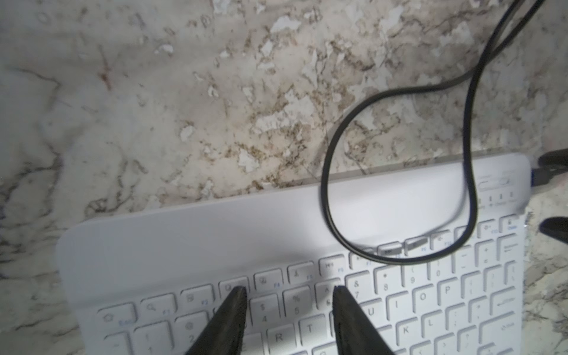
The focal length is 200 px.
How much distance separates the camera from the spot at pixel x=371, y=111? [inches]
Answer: 3.7 inches
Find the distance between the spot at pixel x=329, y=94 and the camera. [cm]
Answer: 8.9 centimetres
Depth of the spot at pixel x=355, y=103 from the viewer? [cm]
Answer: 9.1 centimetres
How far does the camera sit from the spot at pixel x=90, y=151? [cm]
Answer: 7.5 centimetres
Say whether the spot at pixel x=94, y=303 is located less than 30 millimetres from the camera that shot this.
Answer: no
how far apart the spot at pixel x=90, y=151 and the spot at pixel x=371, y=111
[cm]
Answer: 11.7 centimetres
